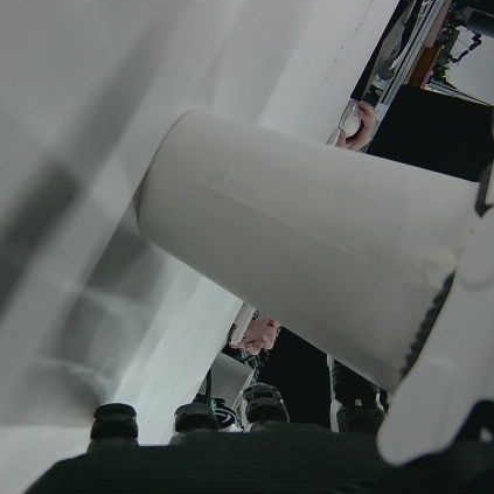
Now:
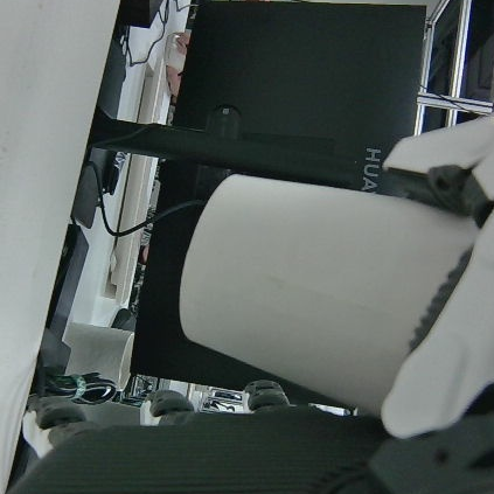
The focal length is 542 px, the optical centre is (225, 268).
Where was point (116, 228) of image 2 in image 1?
hidden
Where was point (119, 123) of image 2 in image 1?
hidden
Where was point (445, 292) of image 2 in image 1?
on the gripper
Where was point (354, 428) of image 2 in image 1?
on the gripper
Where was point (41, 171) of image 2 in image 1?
hidden
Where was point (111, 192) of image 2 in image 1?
hidden
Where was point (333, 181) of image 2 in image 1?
out of view
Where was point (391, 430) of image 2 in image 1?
on the gripper
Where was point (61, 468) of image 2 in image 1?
on the gripper
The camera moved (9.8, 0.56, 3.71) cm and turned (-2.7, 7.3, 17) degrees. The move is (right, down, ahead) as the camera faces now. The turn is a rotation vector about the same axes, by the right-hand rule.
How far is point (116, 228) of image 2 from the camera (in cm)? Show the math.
In image 1: hidden, so can't triangulate
Depth ≈ 93.7 cm
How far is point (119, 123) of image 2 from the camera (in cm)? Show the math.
In image 1: hidden, so can't triangulate
Depth ≈ 61.9 cm
